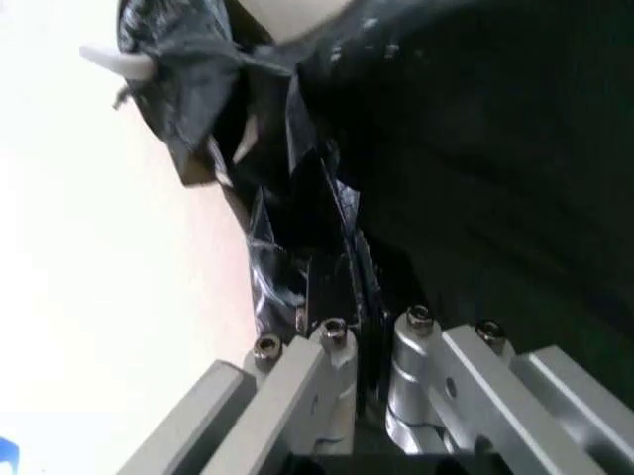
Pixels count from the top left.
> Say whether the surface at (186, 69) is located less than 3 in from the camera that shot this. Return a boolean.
false
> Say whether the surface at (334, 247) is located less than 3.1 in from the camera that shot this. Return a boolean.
false
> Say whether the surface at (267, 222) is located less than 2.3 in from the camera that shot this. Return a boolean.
false
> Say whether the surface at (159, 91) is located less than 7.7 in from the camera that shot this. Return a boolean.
true
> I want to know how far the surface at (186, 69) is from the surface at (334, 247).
approximately 7.8 cm
